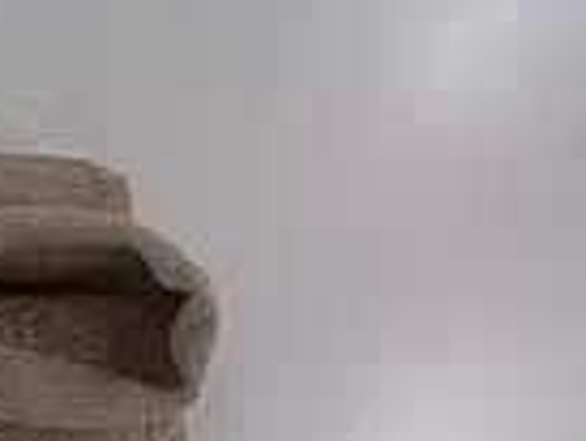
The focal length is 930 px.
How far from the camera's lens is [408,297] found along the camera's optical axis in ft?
1.234

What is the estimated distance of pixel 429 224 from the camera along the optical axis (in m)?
0.408

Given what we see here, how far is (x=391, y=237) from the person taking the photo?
0.389 m

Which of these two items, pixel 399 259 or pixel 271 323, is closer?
pixel 271 323

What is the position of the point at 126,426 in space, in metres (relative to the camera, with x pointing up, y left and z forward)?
(-0.053, 0.044, 0.235)

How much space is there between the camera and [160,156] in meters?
0.340

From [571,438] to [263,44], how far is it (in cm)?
20.9

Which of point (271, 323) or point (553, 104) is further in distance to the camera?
point (553, 104)

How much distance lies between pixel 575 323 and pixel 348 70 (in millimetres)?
153

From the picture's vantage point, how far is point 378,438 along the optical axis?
32.7 cm

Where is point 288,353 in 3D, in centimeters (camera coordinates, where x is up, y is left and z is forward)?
(-4.7, 0.2, 32.5)

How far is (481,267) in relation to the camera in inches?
16.26

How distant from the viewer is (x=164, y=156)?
0.341 metres

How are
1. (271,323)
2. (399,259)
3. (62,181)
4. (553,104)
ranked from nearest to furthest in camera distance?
(62,181) → (271,323) → (399,259) → (553,104)

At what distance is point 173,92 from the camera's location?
1.182ft

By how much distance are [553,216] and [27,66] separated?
10.47 inches

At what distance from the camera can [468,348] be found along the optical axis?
1.246 ft

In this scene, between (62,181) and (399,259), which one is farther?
(399,259)

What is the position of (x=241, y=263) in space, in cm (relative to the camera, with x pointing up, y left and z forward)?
(-1.6, 1.9, 33.4)

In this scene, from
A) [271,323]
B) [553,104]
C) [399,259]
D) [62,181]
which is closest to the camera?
[62,181]

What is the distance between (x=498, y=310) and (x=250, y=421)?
5.78 inches

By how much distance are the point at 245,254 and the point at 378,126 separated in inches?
4.55

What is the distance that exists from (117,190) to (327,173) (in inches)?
4.58
